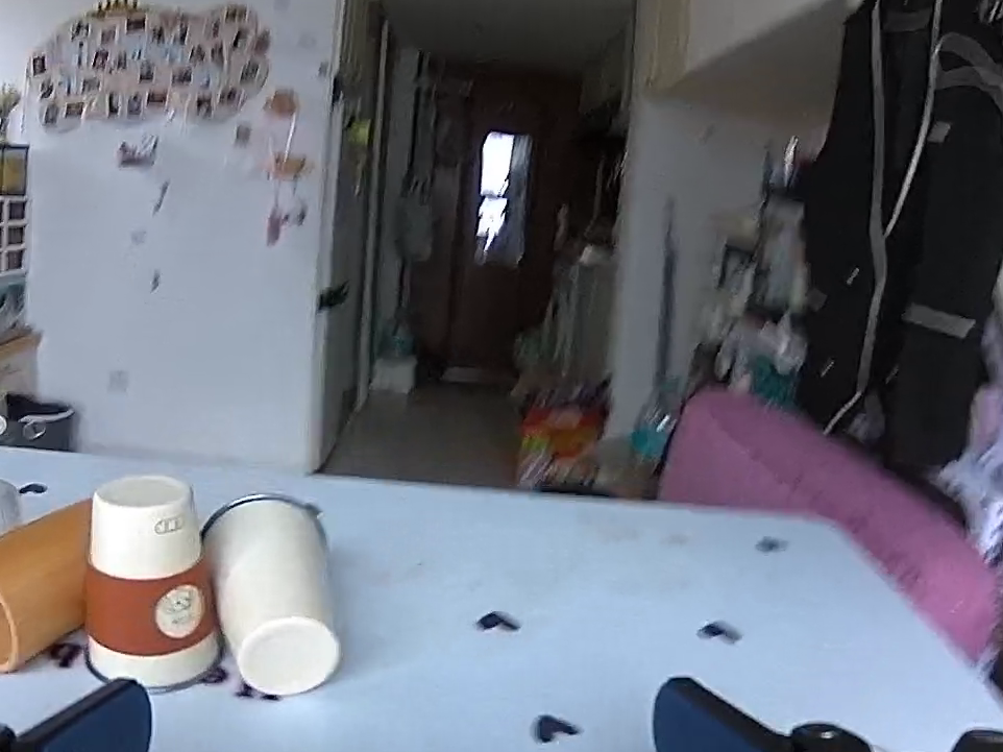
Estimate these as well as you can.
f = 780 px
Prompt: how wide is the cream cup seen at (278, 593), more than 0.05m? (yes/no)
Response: yes

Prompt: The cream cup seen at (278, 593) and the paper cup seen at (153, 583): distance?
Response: 0.07m

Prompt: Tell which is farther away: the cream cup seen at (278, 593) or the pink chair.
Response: the pink chair

